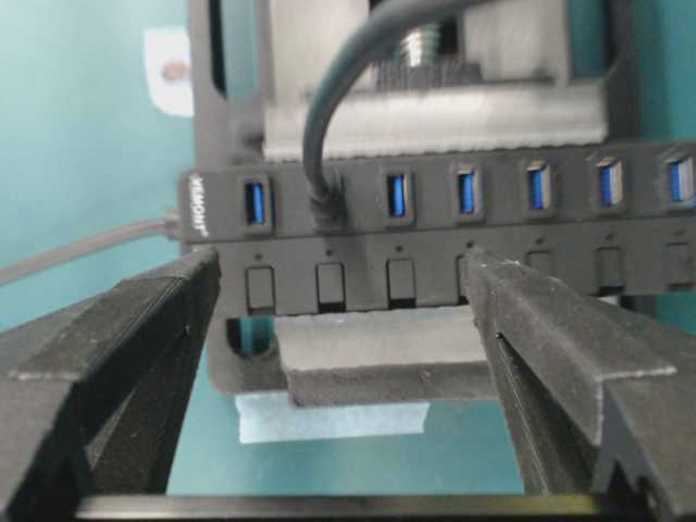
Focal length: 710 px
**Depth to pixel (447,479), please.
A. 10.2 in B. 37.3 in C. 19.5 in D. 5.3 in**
A

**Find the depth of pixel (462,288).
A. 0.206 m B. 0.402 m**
A

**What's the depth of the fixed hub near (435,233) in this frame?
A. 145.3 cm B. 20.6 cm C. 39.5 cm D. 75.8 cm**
B

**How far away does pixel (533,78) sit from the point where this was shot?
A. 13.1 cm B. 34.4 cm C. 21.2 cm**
C

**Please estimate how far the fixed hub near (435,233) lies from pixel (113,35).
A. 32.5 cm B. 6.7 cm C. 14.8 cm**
C

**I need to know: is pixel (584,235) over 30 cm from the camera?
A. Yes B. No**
B

